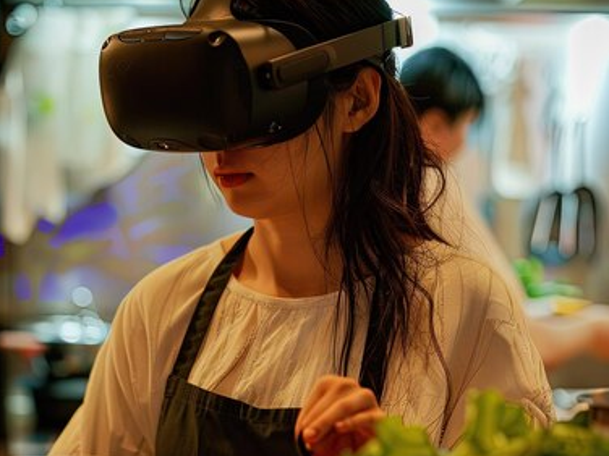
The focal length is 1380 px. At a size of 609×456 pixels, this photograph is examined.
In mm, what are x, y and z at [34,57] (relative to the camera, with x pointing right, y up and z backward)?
(-666, 423, -3392)

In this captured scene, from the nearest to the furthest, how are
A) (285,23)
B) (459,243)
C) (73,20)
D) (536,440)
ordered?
(536,440)
(285,23)
(459,243)
(73,20)

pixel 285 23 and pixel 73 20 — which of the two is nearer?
pixel 285 23

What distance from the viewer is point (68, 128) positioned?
11.1 feet

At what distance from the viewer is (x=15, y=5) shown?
3.42 metres

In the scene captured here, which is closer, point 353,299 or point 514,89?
point 353,299

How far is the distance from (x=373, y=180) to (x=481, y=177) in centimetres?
225

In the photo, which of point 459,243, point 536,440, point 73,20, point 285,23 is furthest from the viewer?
point 73,20

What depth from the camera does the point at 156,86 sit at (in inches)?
47.7

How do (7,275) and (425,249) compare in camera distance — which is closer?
(425,249)

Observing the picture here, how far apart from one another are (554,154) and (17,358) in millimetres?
1482

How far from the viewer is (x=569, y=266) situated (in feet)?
12.0

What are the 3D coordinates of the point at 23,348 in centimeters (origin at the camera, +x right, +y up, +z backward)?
(-68, -29, -331)

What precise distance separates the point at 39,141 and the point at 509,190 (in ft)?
3.99

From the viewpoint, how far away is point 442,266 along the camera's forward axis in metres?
1.43

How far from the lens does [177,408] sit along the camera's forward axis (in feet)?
4.68

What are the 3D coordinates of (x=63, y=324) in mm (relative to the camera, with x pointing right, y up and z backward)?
(-605, -242, -3446)

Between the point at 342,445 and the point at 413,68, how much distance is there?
1875 mm

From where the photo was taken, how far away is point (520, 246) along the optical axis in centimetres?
366

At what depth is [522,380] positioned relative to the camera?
4.37ft

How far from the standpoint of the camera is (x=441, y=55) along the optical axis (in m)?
2.85

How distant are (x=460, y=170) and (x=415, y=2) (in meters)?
0.47

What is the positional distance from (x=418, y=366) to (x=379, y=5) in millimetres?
360
